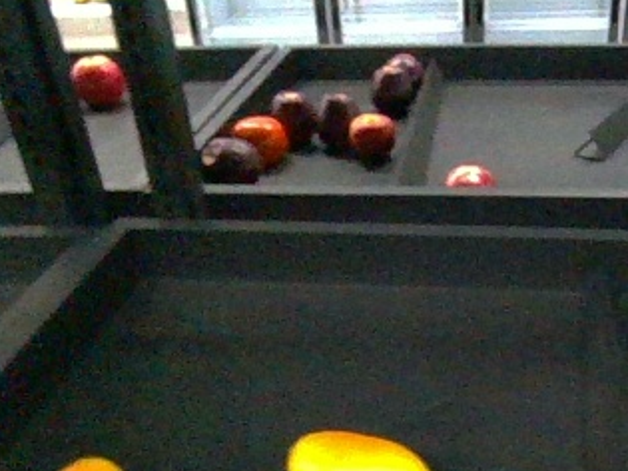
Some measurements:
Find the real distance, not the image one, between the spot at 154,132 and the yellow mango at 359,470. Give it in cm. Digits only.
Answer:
53.0
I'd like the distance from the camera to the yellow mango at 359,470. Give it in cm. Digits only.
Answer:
61.2
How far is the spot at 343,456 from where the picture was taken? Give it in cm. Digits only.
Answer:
62.4
